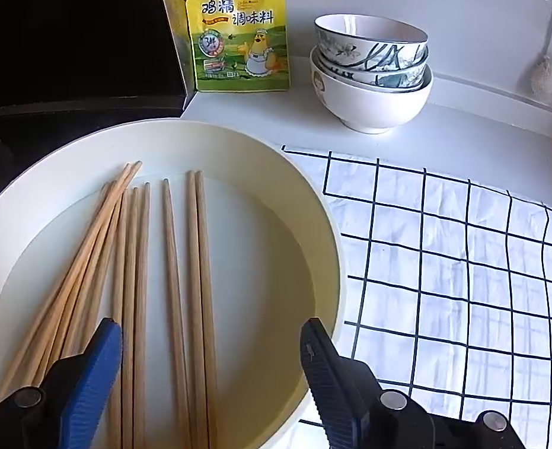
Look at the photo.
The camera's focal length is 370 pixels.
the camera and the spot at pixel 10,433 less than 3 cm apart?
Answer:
No
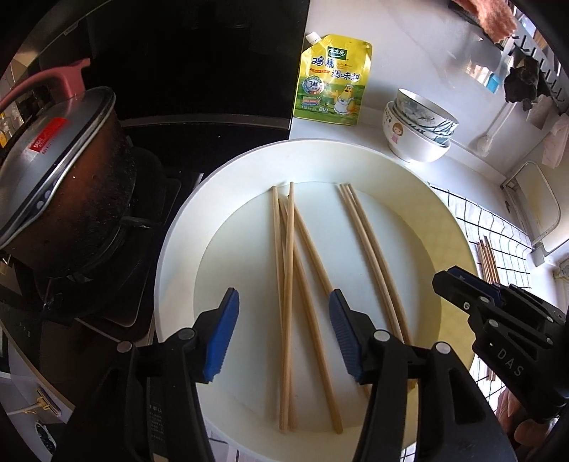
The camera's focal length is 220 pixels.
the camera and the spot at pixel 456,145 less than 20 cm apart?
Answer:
No
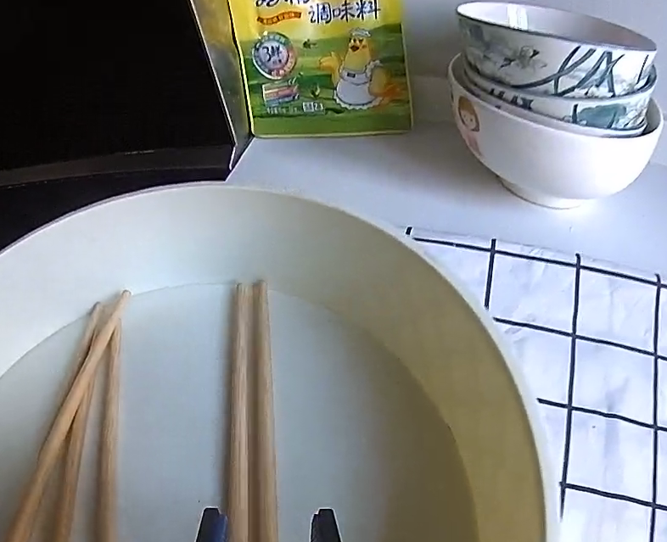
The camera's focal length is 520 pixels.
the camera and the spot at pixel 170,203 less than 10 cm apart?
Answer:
No
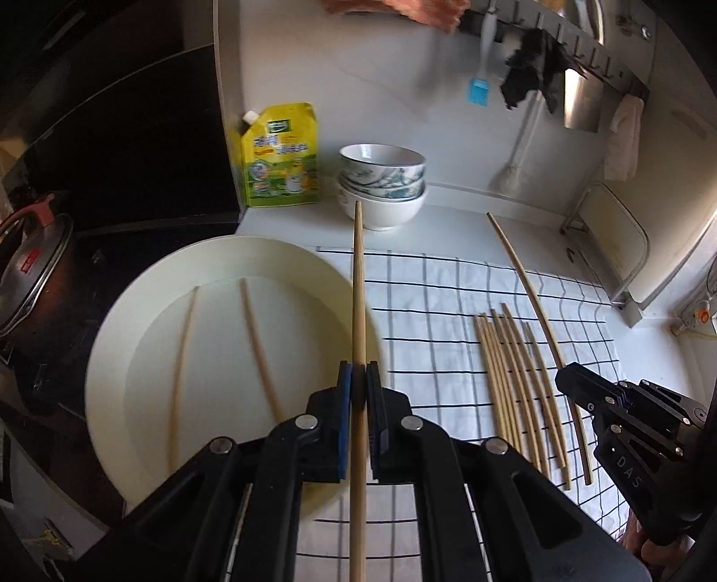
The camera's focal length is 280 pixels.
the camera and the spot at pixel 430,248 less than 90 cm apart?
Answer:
Yes
